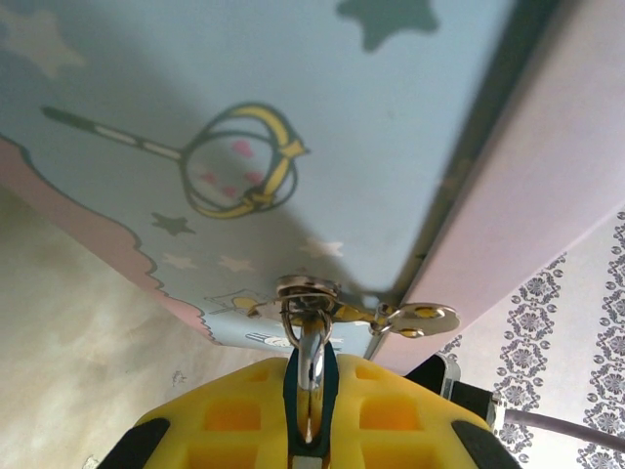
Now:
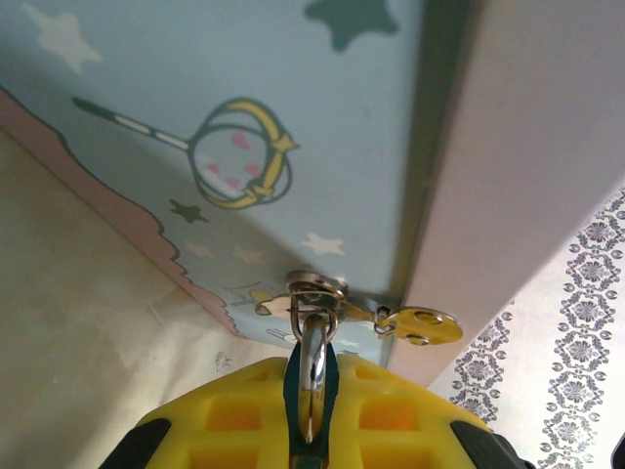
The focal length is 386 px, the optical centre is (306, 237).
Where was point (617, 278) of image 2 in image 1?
[550, 330]
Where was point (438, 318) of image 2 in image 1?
moved
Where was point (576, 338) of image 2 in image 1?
[512, 383]
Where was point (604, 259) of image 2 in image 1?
[540, 311]
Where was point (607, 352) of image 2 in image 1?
[539, 397]
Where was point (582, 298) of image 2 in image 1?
[520, 346]
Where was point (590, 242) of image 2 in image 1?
[529, 295]
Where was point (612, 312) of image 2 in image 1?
[545, 360]
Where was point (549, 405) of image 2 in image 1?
hidden
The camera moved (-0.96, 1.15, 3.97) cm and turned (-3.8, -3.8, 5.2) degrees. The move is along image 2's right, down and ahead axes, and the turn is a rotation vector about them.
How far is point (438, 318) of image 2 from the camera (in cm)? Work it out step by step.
In image 1: it moved, so can't triangulate
Estimated depth ≈ 7.8 cm
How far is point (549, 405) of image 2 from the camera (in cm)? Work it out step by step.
In image 1: hidden, so can't triangulate
Estimated depth ≈ 56.5 cm
